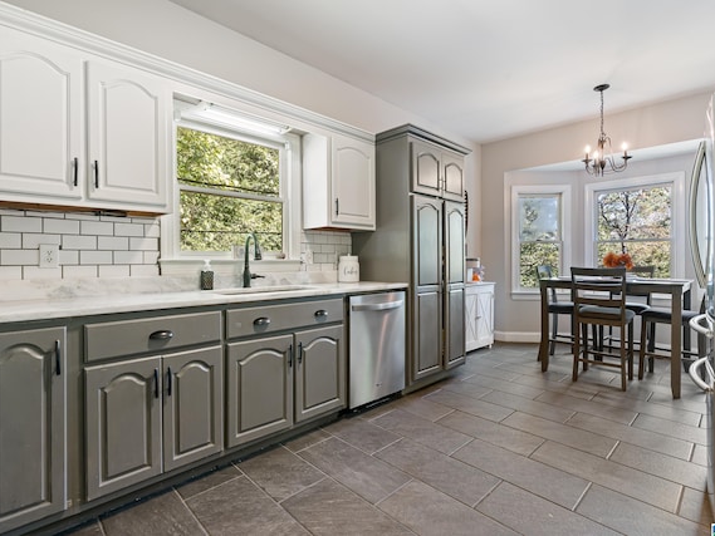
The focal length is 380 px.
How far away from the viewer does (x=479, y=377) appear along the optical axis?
12.3 feet

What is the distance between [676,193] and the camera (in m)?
4.62

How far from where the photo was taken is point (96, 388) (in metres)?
1.58

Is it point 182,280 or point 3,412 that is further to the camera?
point 182,280

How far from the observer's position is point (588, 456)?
2.24m

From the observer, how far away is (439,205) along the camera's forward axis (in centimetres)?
350

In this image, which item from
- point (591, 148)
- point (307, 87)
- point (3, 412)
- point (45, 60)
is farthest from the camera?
point (591, 148)

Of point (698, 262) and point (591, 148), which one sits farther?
point (591, 148)

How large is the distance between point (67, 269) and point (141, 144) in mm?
784

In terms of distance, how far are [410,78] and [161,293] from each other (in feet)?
9.53

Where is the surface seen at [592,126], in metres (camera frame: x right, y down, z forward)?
(2.79, -1.69, 4.67)

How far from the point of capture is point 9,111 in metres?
1.61

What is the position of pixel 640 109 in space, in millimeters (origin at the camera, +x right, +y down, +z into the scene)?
(3111, -1746, 4348)

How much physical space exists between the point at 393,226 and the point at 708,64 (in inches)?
121

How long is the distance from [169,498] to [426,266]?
2434 mm

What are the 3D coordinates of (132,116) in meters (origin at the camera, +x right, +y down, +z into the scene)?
(-1.20, -0.81, 1.98)

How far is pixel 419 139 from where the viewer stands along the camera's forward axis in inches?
129

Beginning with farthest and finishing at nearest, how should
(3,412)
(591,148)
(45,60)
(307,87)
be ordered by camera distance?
1. (591,148)
2. (307,87)
3. (45,60)
4. (3,412)

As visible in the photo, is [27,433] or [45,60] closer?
[27,433]

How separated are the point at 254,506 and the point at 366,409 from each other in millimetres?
1293

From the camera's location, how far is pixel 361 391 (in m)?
2.80

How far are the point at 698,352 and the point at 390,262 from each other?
329cm

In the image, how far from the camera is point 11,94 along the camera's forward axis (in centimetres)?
161
